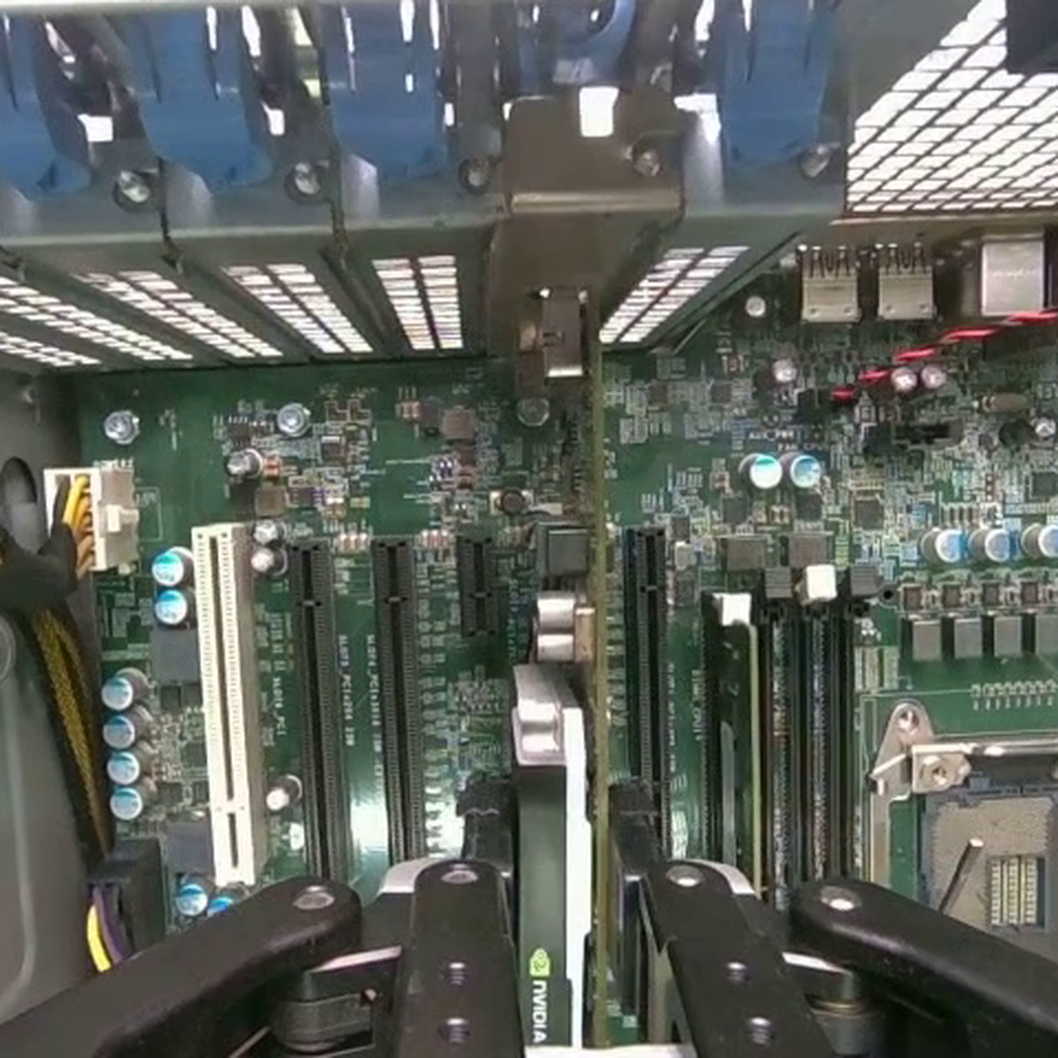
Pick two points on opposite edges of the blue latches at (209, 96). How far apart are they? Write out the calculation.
Real size ≈ 1.3 cm
Opposite edges: (139, 113), (257, 85)
Size in pixels = √((257 − 139)² + (113 − 85)²) = 121 px
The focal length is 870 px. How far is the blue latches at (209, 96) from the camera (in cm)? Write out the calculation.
Distance = focal length × real size / size in pixels = 870 × 1.3 / 121 = 9.3 cm
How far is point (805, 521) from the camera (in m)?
0.216
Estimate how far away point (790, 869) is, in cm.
22.0
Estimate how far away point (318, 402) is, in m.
0.211
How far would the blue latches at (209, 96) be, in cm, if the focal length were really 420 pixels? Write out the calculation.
Distance = focal length × real size / size in pixels = 420 × 1.3 / 121 = 4.5 cm
